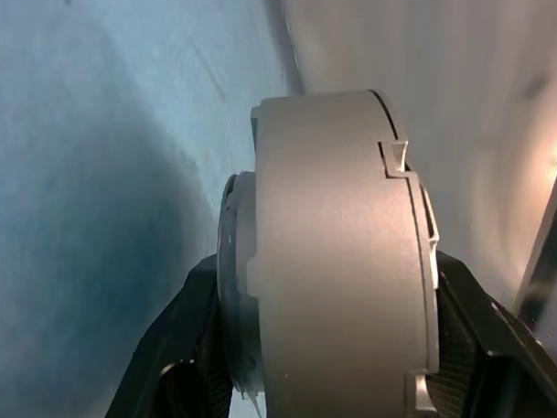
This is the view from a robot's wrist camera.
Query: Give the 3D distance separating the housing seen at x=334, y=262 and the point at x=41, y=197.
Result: 7.2 centimetres
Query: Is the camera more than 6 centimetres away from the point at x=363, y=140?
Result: Yep
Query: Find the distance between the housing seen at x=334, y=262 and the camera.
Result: 6.5 centimetres
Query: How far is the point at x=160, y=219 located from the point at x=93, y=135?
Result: 3.8 centimetres
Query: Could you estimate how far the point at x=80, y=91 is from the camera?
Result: 10.5 centimetres
